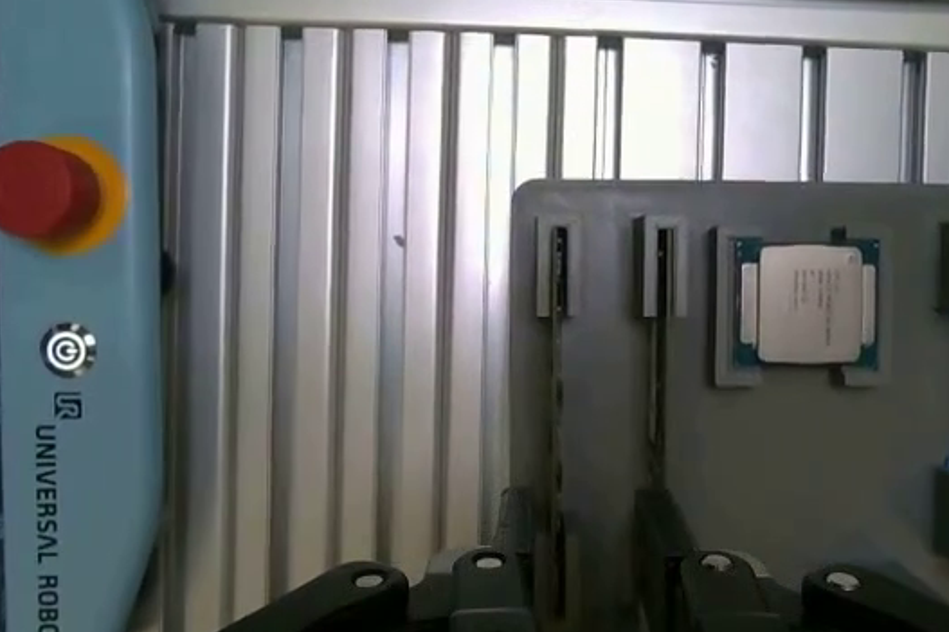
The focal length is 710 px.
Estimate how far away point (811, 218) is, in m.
0.27
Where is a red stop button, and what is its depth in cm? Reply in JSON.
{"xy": [36, 188], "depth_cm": 20.5}
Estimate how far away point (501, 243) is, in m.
0.27
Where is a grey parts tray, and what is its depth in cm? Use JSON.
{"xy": [800, 469], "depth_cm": 26.6}
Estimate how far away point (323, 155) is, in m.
0.27
